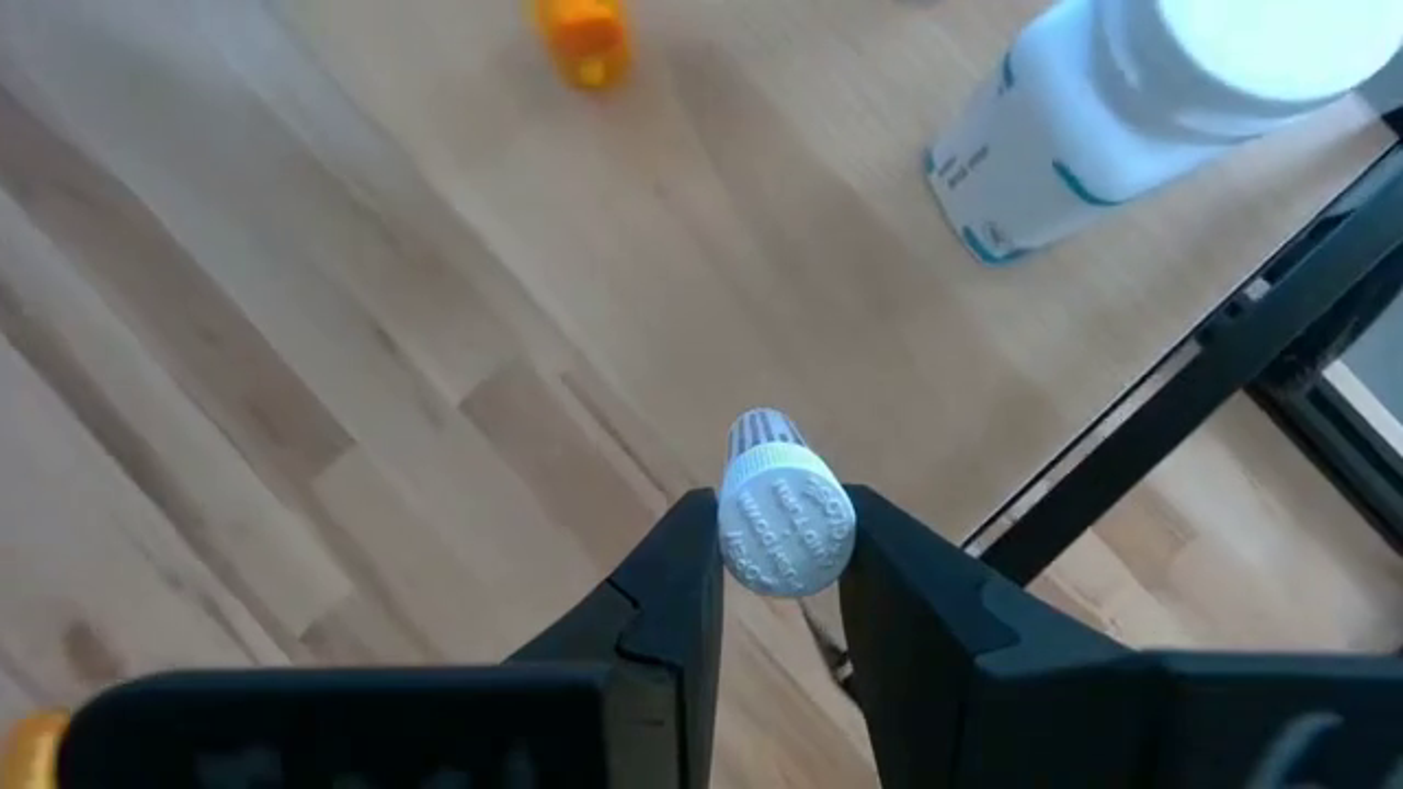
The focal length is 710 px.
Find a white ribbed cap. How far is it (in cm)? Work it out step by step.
Pixel: (785, 522)
Edge pixels: (720, 502), (851, 502)
Apparent size = 851 - 720 = 131 px
Real size: about 1.7 cm
Distance from the camera = focal length * real size / apparent size = 710 * 1.7 / 131 = 9.2 cm
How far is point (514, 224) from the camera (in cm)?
18.1
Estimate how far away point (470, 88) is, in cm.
18.1
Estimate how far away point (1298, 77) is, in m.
0.099
